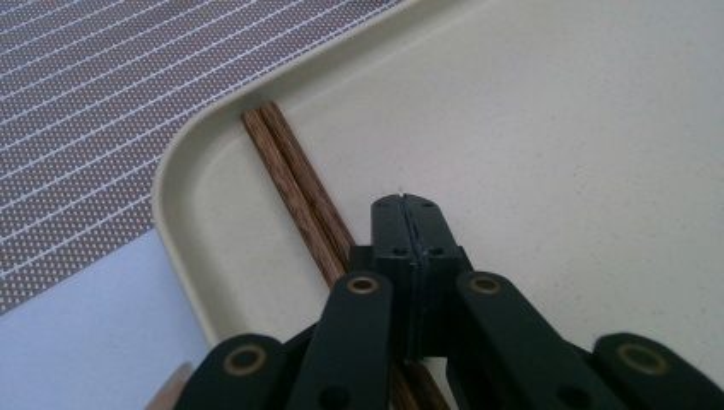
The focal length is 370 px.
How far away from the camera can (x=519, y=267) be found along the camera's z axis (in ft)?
0.365

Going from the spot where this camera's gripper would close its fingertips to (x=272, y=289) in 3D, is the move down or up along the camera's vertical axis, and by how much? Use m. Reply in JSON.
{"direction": "down", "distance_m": 0.018}

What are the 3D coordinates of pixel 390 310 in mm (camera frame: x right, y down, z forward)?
(5, 18, 62)

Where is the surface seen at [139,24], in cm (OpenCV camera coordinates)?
(-9.8, -7.9, 16.2)

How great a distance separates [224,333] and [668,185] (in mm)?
144

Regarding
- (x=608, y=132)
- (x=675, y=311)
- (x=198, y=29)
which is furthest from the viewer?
(x=198, y=29)

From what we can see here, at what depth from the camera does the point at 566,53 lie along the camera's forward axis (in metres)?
0.141

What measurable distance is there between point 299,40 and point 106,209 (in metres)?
0.097

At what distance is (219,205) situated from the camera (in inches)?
4.85

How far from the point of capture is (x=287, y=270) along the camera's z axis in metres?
0.114

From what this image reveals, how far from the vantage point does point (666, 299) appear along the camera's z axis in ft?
0.348

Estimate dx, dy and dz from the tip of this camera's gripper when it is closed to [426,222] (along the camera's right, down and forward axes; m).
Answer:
(0.005, -0.003, -0.028)

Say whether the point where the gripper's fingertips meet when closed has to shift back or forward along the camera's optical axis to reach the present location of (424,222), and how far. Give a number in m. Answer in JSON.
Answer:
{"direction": "back", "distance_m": 0.028}

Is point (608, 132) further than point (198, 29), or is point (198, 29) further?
point (198, 29)

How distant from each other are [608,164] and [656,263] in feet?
0.112

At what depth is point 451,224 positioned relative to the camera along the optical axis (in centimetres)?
11.7

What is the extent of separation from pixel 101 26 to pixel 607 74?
0.210m

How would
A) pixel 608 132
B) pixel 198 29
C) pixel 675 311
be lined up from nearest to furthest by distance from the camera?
pixel 675 311
pixel 608 132
pixel 198 29

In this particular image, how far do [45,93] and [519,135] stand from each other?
18.6 cm

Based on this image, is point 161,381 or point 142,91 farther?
point 142,91

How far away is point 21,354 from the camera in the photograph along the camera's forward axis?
110mm

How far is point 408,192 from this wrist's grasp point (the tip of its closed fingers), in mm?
16

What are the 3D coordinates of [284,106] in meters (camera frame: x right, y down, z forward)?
(-0.029, -0.036, 0.136)

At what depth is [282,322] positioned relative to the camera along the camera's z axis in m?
0.108

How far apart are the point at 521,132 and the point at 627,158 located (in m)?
0.035

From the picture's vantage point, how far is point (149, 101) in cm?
14.5

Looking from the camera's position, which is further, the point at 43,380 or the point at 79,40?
the point at 79,40
